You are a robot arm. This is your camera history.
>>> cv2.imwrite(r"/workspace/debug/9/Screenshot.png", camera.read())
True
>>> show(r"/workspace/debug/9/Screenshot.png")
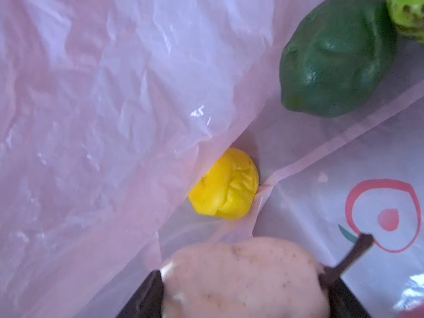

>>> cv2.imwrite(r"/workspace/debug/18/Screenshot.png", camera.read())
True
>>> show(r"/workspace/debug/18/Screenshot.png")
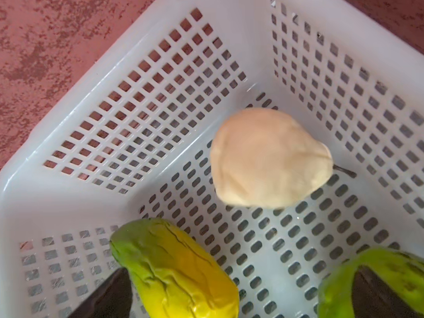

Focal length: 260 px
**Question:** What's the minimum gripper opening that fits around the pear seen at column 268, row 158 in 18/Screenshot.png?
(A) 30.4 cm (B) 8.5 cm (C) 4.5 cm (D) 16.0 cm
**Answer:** B

